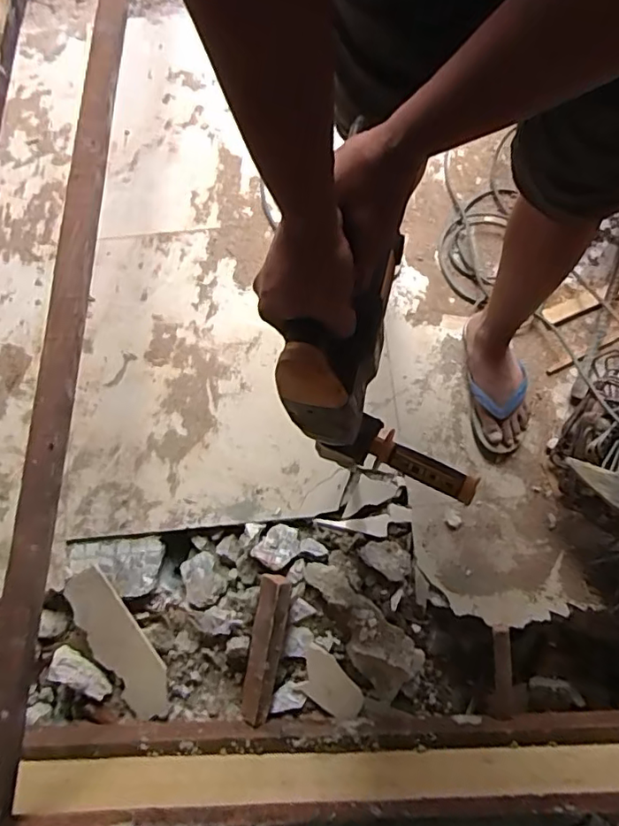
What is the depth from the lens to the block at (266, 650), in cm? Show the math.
Opposite edges: (279, 575), (252, 726)
Actual size across the view ≈ 24.8 cm
Size in pixels = √((279 − 252)² + (726 − 575)²) = 153 px
Focal length ≈ 550 px
Depth = focal length × actual size ÷ size in pixels = 550 × 24.8 ÷ 153 = 89.2 cm
